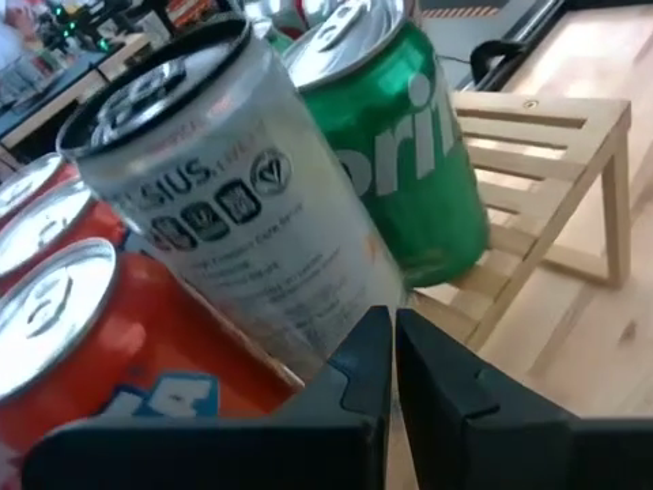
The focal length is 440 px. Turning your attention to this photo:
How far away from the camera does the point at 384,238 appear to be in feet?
0.630

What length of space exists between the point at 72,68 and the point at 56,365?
9.658 feet

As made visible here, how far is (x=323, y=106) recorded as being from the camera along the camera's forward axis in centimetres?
15.2

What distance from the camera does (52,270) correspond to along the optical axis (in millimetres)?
144

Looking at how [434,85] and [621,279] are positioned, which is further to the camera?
[621,279]

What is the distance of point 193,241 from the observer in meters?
0.114

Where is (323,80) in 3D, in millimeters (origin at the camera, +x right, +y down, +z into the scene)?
(-1, -55, 148)

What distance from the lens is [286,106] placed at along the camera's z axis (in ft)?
0.355

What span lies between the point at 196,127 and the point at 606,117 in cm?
24.2

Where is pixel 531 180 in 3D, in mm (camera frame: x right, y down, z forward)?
(116, -37, 243)

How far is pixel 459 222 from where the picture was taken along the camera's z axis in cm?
19.4

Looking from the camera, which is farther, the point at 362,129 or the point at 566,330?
the point at 566,330

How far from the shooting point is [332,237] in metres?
0.123

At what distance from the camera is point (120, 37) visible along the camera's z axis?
8.634 feet

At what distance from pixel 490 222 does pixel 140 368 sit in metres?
0.180

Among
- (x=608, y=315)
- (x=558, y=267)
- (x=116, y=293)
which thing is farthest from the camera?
(x=558, y=267)

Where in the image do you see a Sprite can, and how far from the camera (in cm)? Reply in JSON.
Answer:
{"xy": [410, 142], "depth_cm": 15.9}

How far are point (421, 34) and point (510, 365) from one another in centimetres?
28.0
